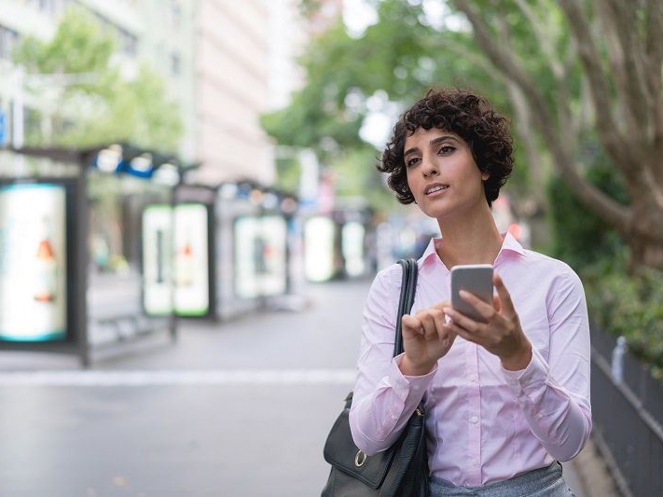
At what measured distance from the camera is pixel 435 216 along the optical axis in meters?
2.21

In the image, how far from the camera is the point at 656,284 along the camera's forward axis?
9.44 meters

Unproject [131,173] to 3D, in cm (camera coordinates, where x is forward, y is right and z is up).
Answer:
(1472, -270, 100)

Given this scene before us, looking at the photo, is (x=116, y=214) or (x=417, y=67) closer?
(x=417, y=67)

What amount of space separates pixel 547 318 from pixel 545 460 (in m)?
0.29

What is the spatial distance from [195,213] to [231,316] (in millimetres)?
2849

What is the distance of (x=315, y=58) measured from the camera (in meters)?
26.5

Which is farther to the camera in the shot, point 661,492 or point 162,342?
point 162,342

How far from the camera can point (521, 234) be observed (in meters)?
37.6

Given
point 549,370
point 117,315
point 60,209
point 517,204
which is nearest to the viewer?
point 549,370

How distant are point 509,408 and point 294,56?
28.9 m

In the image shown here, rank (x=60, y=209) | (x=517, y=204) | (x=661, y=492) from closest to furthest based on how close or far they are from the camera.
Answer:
(x=661, y=492), (x=60, y=209), (x=517, y=204)

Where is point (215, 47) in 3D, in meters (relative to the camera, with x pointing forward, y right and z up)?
(74.00, -7.83, 13.63)

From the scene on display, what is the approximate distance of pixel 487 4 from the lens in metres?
14.7

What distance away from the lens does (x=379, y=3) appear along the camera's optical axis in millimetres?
18625

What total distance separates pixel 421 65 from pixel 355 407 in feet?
84.0

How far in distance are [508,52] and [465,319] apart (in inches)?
432

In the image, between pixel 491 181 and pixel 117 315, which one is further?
pixel 117 315

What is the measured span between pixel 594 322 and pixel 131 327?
7.48 m

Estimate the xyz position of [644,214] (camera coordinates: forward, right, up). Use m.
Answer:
(11.12, 3.19, 0.34)

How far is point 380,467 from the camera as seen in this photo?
2162 mm

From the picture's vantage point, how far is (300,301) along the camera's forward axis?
78.5 feet

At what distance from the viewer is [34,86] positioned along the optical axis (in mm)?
22112
